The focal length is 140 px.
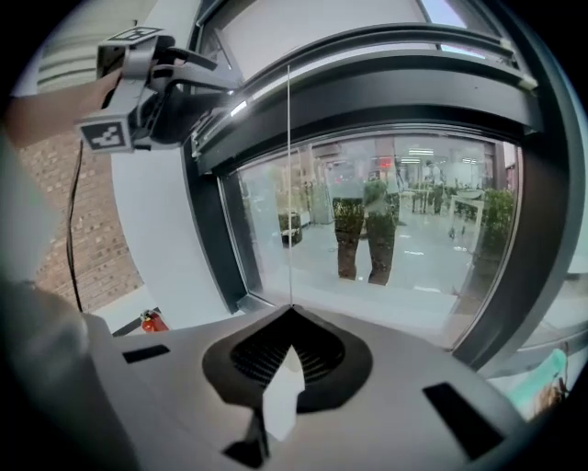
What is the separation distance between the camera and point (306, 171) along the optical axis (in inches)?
13.02

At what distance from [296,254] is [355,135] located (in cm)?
34.9

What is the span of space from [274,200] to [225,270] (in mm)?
378

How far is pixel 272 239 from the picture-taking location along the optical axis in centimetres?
49.9

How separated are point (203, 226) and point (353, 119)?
0.553 metres

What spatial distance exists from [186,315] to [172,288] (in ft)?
0.455

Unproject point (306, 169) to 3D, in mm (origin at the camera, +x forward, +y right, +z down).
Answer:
(329, 34, -169)

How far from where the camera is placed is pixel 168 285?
40.5 centimetres

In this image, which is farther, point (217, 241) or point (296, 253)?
point (217, 241)

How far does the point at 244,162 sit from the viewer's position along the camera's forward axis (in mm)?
383

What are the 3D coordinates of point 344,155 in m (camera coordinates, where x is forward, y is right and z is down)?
(0.269, 0.112, -0.179)

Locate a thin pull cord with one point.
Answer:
(289, 183)

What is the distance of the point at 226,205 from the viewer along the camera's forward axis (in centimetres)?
53.7

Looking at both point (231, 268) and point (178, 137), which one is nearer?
point (178, 137)

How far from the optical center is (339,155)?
27.5 cm

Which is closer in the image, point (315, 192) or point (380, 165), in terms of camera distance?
point (380, 165)

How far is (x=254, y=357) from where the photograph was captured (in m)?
0.062

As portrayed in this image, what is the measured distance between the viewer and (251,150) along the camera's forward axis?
29.5 cm
